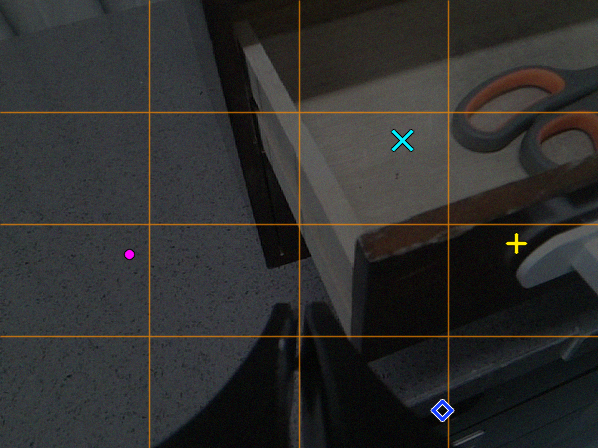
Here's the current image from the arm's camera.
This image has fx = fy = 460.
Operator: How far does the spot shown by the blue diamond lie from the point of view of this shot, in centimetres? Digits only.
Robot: 31.2
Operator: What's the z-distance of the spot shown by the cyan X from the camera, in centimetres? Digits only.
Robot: 25.1
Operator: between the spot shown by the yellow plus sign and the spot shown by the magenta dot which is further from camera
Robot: spot shown by the magenta dot
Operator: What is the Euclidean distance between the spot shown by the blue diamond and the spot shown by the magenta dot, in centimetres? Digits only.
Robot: 25.6
